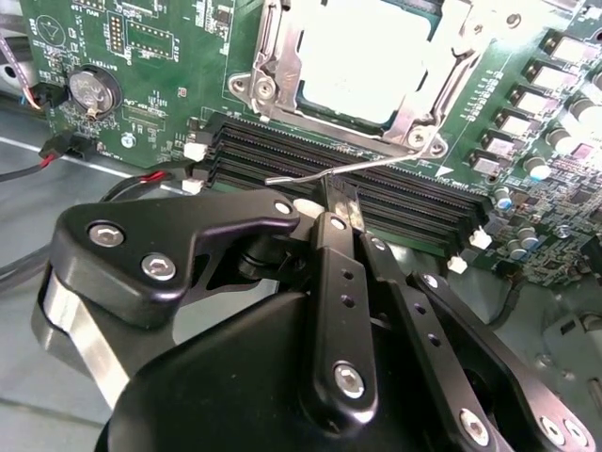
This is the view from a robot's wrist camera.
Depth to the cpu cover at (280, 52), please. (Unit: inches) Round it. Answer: 6in
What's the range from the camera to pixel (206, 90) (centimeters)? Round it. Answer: 17cm
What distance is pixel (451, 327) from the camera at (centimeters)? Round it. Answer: 10cm
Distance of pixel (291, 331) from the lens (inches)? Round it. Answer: 3in
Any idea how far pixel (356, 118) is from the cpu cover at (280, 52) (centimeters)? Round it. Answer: 4cm
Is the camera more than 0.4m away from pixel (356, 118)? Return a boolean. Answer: False
